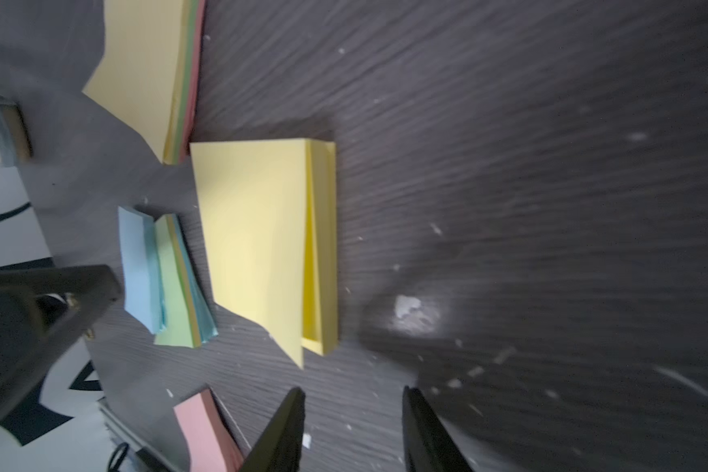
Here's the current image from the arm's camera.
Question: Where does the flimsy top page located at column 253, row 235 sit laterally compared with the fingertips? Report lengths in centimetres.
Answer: That's 4.2 cm left.

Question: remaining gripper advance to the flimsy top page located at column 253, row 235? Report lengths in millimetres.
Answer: Still 36 mm.

